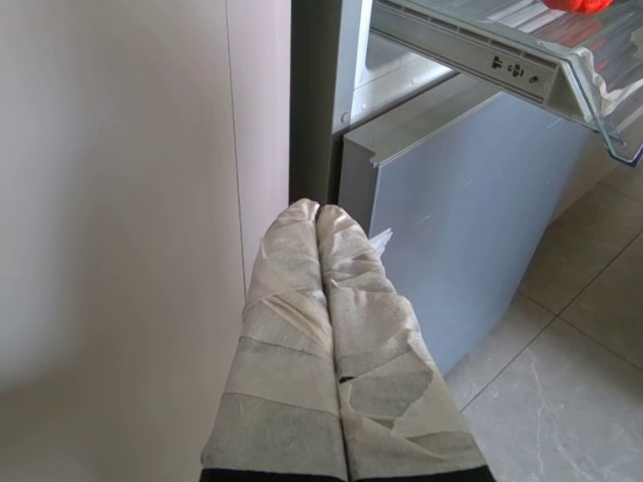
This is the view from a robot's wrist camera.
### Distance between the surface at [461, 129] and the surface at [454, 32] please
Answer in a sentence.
The estimated distance from the surface at [454, 32] to the surface at [461, 129] is 141mm.

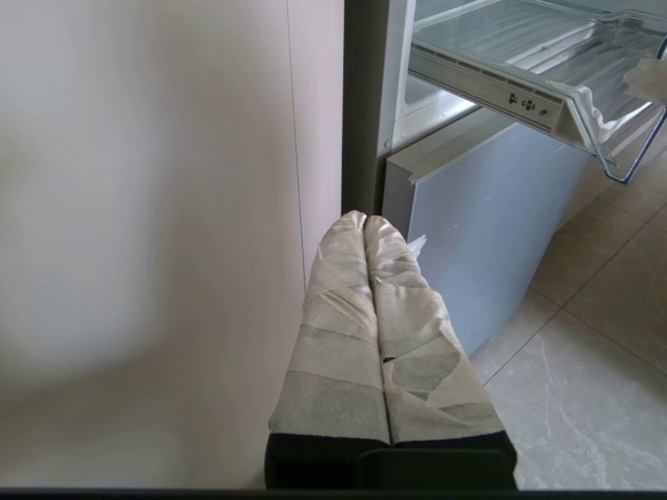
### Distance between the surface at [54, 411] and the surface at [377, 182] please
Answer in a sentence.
The estimated distance from the surface at [377, 182] to the surface at [54, 411] is 442mm.

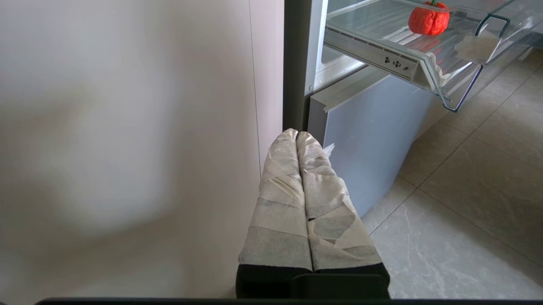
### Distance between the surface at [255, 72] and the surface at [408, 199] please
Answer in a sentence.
The estimated distance from the surface at [408, 199] to the surface at [255, 72] is 1199mm.

